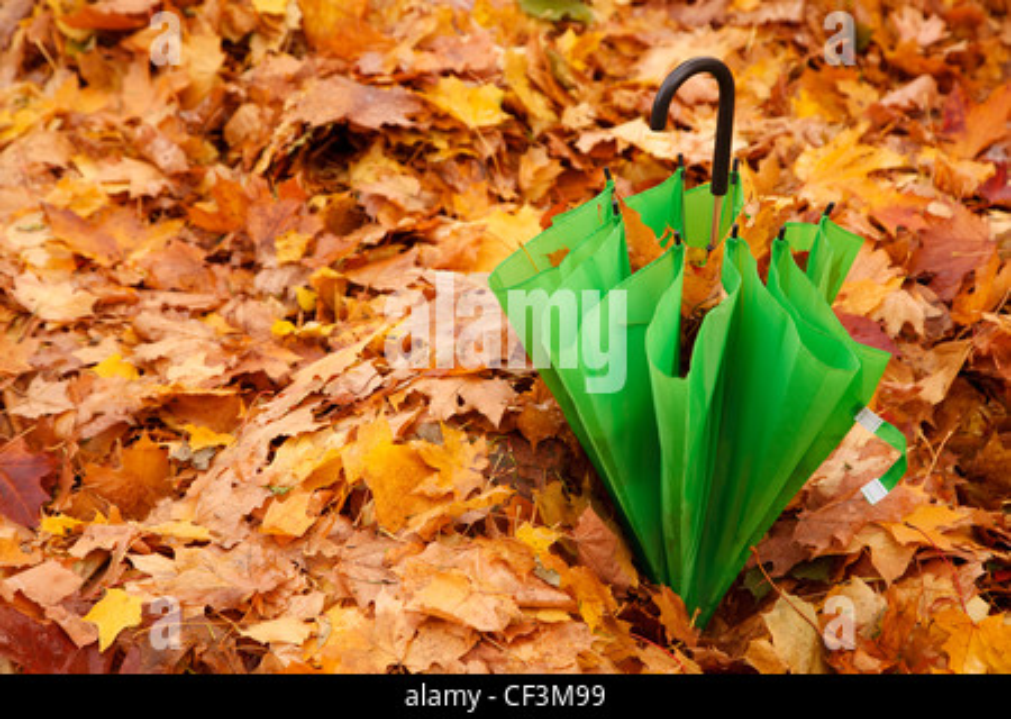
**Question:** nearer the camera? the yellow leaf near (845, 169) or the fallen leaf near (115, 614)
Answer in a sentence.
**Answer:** Of the yellow leaf near (845, 169) and the fallen leaf near (115, 614), the shallower in depth is the fallen leaf.

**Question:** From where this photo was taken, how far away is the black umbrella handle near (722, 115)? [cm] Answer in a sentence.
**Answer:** The depth of the black umbrella handle near (722, 115) is 160 centimeters.

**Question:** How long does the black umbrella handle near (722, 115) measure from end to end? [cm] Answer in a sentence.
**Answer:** At full length, the black umbrella handle near (722, 115) measures close to 17 centimeters.

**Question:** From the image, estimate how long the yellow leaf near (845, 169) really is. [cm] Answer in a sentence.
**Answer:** The length of the yellow leaf near (845, 169) is about 20 centimeters.

